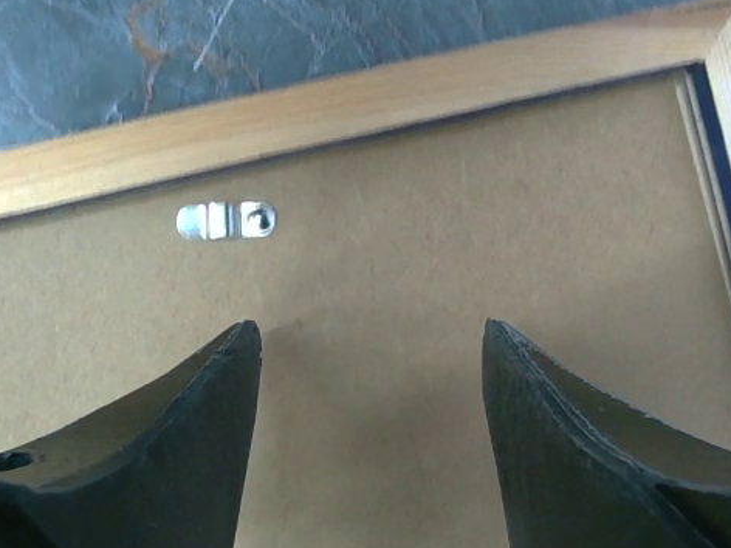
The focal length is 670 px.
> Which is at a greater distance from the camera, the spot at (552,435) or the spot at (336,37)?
The spot at (336,37) is further away.
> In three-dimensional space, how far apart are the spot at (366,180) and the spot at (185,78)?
They're about 0.055 m apart.
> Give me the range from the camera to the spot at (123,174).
The depth is 0.152 m.
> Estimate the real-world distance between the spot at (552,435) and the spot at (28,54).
About 0.157 m.
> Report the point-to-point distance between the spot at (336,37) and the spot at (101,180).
They're about 0.070 m apart.
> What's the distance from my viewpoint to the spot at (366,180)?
Around 0.167 m.
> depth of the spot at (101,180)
Roughly 0.151 m from the viewpoint.
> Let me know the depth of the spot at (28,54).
Maybe 0.170 m.
